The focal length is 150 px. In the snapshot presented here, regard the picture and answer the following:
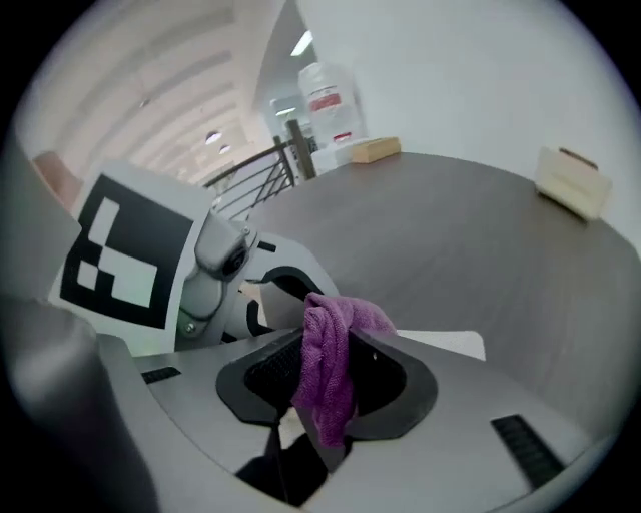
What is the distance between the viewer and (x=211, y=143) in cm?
291.4

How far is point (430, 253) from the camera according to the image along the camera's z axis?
0.186 metres

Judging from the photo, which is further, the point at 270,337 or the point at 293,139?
the point at 293,139

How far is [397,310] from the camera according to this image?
151 millimetres

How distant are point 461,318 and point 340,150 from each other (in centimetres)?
76.8

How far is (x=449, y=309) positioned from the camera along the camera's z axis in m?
0.128

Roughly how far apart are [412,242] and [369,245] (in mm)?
67

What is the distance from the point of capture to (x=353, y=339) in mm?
90

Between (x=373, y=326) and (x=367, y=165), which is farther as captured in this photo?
(x=367, y=165)

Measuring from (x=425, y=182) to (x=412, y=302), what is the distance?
0.342 m

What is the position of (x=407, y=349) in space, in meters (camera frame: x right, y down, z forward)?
(0.044, 0.052, 0.067)

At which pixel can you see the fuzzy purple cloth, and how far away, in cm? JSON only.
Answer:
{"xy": [328, 351], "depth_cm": 8.8}

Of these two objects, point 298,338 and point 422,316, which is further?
point 422,316

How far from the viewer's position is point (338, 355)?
0.288ft

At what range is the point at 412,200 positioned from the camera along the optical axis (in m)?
0.292

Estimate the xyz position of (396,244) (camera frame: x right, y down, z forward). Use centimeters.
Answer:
(10.7, -1.2, 21.9)

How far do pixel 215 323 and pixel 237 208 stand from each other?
256.4 cm

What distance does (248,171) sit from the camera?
6.206ft
